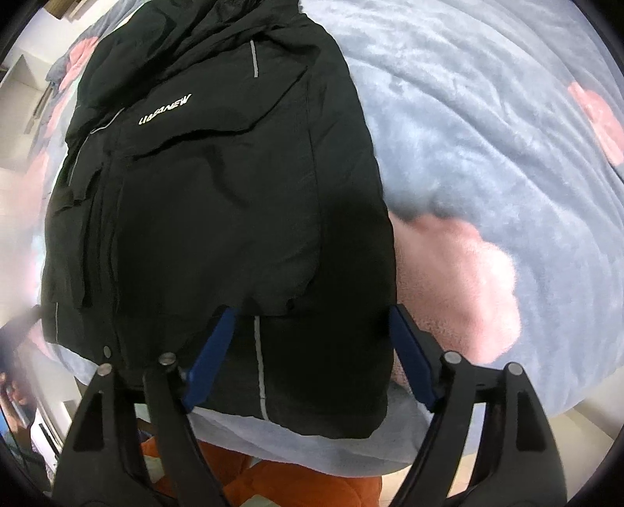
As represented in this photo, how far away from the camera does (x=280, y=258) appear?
13.7cm

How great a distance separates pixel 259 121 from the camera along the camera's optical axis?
0.495ft

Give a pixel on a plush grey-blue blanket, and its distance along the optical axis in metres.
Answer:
(488,129), 0.125 metres

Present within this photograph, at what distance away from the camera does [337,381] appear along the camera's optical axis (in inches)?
4.25

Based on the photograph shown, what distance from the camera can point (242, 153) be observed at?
150mm

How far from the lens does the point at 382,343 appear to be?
111mm

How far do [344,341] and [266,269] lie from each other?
6.0 cm

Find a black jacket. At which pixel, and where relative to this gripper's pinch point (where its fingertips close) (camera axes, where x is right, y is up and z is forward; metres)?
(218, 203), offset (-0.062, 0.068, 0.020)

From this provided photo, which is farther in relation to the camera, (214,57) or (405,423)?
(214,57)

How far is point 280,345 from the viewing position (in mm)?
123

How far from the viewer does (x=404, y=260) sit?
0.424ft

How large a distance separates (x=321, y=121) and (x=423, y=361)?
14.4cm

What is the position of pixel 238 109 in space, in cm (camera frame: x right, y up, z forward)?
(-5.5, 10.7, 15.5)

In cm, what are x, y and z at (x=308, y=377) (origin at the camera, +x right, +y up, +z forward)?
(-0.1, -6.6, 11.2)

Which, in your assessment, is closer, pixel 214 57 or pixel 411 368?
pixel 411 368

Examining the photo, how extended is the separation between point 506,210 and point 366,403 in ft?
0.485

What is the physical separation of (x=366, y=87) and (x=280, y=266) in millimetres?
148

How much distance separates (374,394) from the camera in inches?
4.08

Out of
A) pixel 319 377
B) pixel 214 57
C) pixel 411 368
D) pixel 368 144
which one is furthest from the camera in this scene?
pixel 214 57
